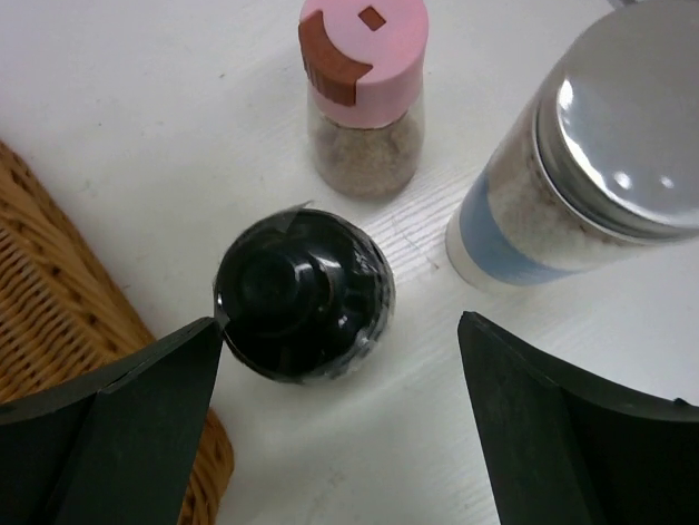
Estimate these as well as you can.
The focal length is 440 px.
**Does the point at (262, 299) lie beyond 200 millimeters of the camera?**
No

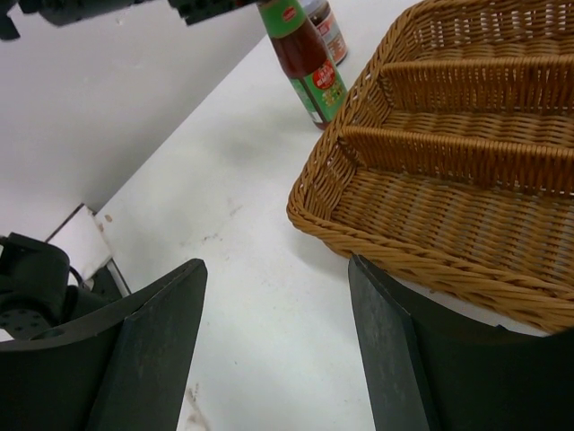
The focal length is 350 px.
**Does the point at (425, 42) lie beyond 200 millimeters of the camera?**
Yes

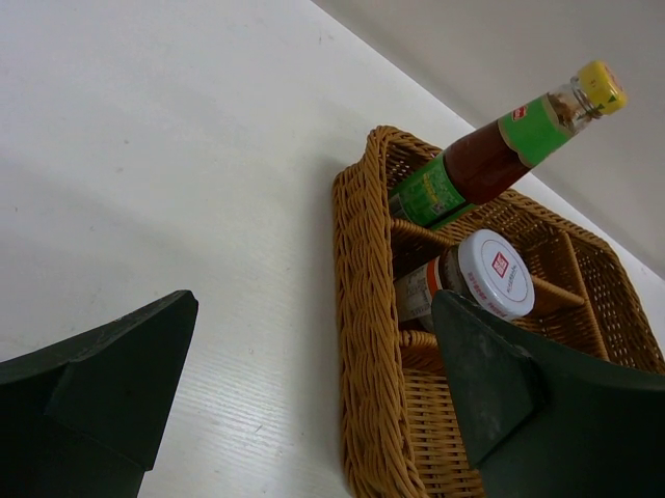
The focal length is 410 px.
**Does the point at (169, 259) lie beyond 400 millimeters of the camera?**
No

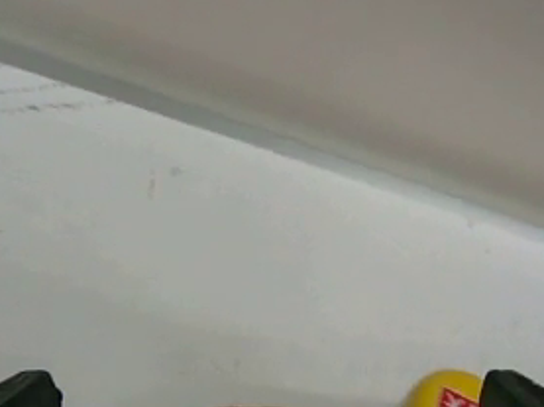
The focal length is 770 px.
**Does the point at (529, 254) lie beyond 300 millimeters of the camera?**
Yes

